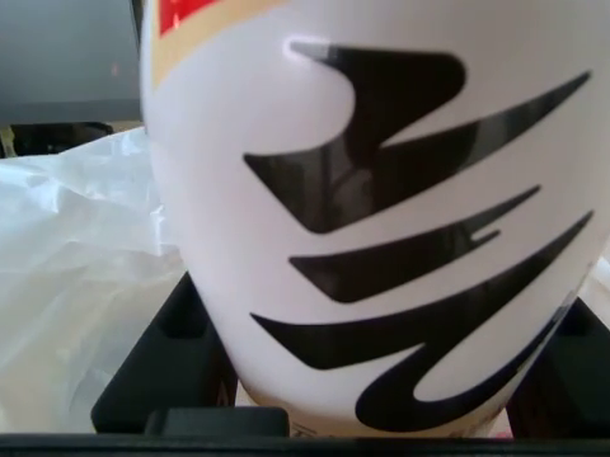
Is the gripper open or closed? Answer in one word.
Open
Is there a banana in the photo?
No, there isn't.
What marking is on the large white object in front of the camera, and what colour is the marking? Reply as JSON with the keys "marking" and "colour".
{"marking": "jagged stripes", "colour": "black"}
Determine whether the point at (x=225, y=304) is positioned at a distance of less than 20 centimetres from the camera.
Yep.
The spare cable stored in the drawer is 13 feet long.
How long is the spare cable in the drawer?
13 feet
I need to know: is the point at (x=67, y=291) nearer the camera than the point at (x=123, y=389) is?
Nope.
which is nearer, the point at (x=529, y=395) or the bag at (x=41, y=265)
The point at (x=529, y=395).
